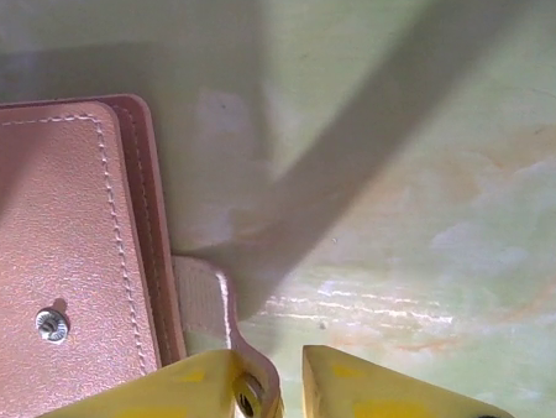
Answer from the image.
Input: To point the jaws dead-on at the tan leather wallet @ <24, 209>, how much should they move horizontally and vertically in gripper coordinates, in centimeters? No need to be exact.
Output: It's 5 cm to the left and 2 cm up in the gripper's frame.
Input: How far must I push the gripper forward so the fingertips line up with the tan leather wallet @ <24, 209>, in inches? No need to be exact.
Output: 1 in or so.
